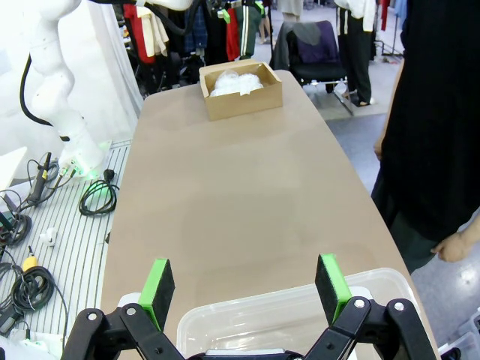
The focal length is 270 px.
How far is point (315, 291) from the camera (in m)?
0.348
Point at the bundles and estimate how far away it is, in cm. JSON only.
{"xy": [236, 83], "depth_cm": 83.8}
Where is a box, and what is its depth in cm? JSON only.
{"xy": [244, 103], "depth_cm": 81.6}
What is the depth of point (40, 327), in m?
0.534
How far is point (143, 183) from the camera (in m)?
0.683
